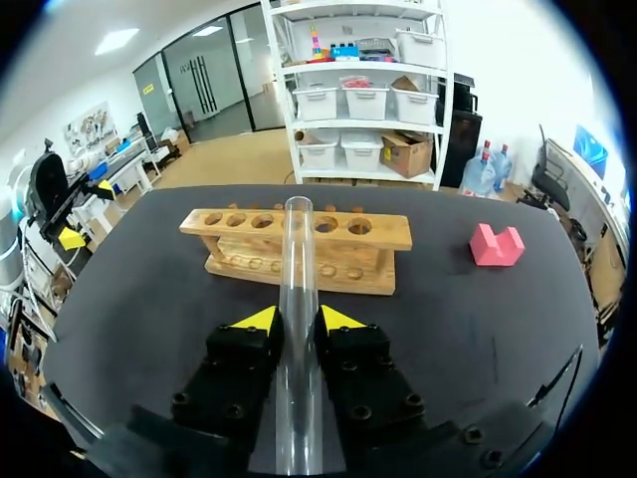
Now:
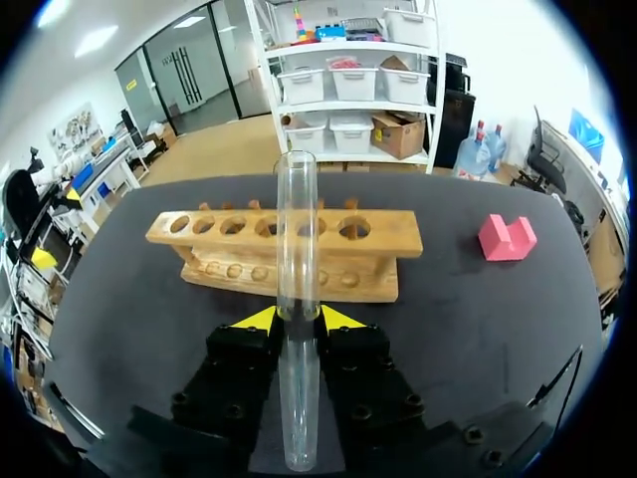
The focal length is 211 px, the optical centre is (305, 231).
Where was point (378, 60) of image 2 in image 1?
[389, 80]
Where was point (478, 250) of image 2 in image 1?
[469, 255]
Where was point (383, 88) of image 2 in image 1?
[393, 107]
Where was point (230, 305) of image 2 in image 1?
[248, 294]
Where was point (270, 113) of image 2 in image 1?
[284, 127]
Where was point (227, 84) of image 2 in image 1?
[242, 95]
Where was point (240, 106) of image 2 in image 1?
[254, 118]
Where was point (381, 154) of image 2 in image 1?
[389, 173]
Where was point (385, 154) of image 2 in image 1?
[393, 173]
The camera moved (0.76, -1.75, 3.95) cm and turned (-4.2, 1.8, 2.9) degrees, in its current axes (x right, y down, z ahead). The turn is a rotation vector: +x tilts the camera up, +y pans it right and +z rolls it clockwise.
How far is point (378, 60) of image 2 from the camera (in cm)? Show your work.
Match in image 1: (389, 80)
Lens distortion: too large to triangulate
Estimated depth ≈ 116.4 cm
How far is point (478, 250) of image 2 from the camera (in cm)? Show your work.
Match in image 1: (469, 255)
Lens distortion: too large to triangulate
Estimated depth ≈ 19.4 cm
